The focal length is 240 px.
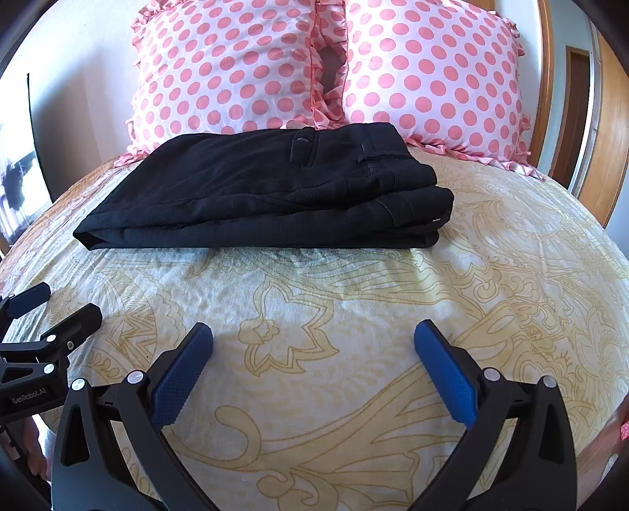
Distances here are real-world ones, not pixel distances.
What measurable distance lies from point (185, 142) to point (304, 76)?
0.774ft

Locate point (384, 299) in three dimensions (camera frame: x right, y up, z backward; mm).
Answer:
(38, -24, -123)

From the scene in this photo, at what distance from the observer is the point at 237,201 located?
5.69 inches

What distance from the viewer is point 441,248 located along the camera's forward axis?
0.514ft

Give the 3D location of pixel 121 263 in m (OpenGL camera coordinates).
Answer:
(-0.152, -0.008, -0.149)

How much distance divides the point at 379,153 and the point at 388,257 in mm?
100

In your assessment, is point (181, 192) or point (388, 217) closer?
point (388, 217)

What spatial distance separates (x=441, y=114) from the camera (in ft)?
1.004

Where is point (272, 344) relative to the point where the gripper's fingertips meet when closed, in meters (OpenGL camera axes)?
(-0.020, -0.005, 0.024)

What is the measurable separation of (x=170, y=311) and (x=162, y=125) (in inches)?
17.41

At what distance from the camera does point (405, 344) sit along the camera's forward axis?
0.104 m

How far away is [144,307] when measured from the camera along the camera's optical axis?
0.117 m

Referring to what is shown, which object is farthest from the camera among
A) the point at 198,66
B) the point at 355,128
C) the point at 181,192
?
the point at 198,66

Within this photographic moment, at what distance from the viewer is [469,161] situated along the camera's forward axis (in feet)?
1.049

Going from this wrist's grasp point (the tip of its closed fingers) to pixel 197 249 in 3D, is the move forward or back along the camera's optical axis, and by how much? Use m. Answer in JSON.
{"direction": "forward", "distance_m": 0.025}

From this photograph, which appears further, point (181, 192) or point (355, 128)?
point (355, 128)

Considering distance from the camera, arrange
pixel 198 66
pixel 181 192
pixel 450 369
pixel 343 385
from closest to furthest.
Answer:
1. pixel 450 369
2. pixel 343 385
3. pixel 181 192
4. pixel 198 66

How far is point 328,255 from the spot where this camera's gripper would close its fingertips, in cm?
4.0

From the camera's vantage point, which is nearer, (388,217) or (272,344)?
(272,344)

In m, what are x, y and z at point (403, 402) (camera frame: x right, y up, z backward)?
(0.038, -0.062, -0.083)

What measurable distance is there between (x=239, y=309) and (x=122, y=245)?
0.132m

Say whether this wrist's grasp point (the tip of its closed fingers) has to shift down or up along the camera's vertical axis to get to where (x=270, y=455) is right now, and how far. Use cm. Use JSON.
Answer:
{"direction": "down", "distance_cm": 4.1}

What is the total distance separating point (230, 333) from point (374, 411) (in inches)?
2.96

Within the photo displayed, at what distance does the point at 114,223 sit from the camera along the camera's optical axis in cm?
15.0

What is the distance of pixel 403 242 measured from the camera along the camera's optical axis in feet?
0.478

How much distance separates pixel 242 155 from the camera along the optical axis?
0.226m

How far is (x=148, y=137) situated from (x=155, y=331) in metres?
0.477
